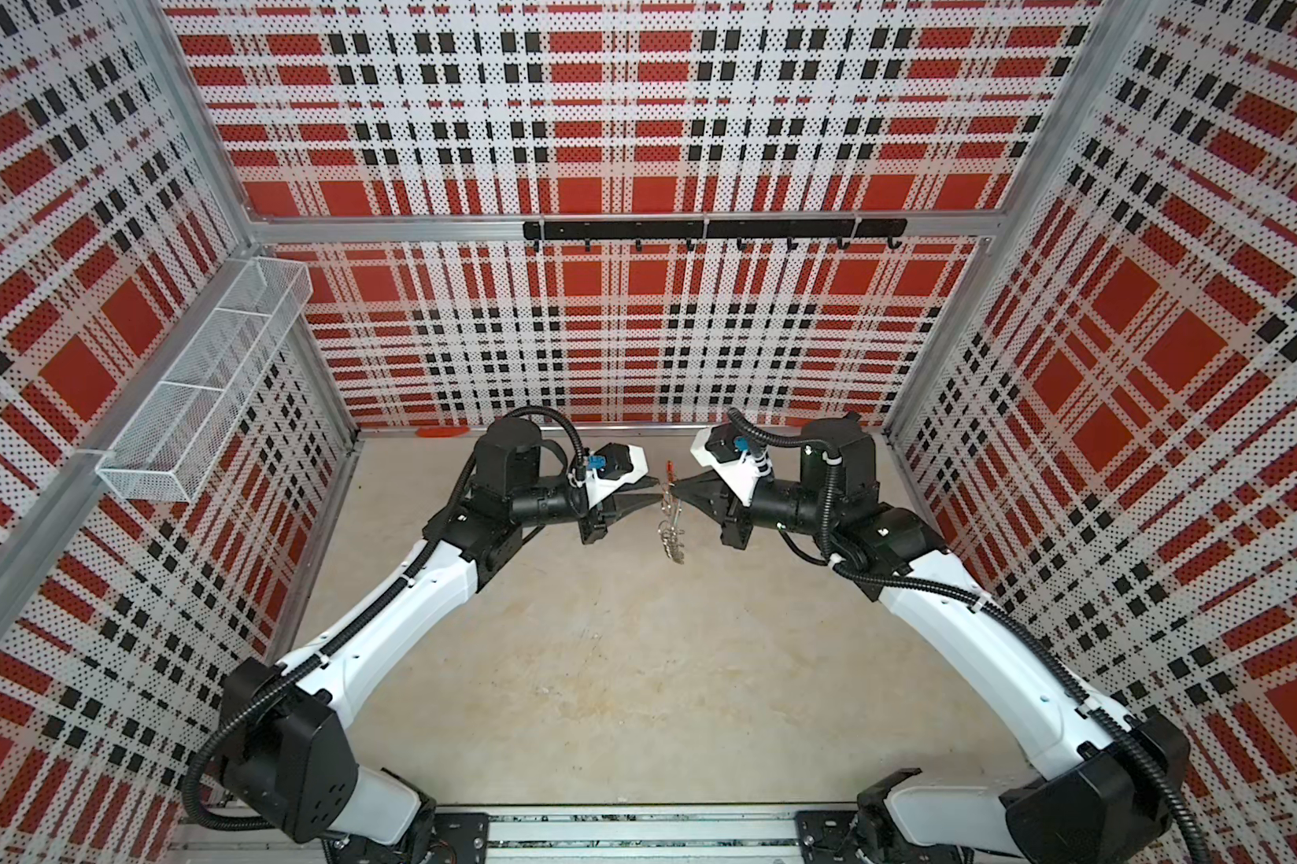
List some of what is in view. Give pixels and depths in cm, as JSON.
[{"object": "black hook rail", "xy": [690, 231], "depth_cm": 91.1}, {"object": "white wire mesh basket", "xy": [175, 439], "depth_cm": 71.0}]
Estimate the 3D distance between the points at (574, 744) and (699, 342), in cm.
76.7
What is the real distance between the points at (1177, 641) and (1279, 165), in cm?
50.5
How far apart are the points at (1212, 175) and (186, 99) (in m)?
1.245
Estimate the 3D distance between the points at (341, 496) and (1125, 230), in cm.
130.5
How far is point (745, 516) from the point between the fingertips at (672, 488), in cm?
10.5
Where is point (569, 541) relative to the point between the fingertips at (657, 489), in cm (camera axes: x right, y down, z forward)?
-10.8, 6.4, -1.1
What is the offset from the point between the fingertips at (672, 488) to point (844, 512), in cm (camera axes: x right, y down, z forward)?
14.9, 2.3, -14.4
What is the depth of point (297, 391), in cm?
110.5
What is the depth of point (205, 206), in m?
0.850
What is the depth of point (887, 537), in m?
0.531
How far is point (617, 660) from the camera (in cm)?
91.5
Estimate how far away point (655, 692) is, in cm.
88.3
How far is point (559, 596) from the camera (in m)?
0.991
